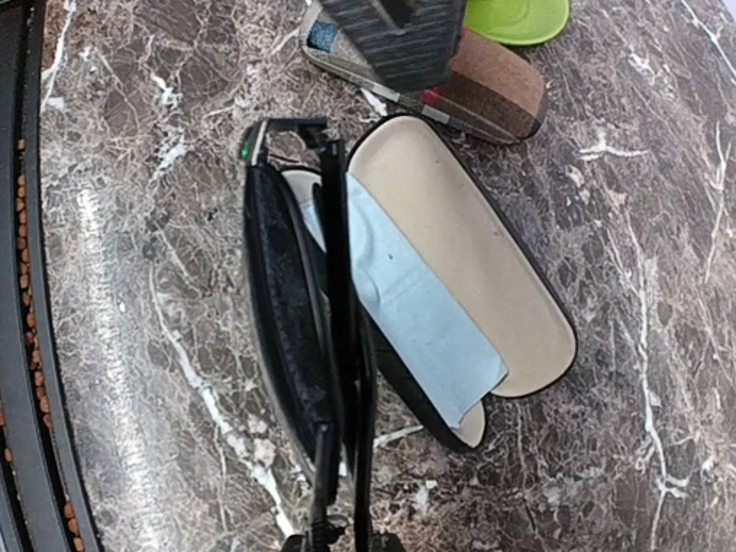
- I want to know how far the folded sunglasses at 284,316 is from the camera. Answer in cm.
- about 10.1 centimetres
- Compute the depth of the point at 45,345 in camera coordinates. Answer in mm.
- about 222 millimetres
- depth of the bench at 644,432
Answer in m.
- about 0.274 metres
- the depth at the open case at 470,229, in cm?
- about 24.2 centimetres
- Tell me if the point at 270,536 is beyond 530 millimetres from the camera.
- nope
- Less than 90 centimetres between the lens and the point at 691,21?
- yep
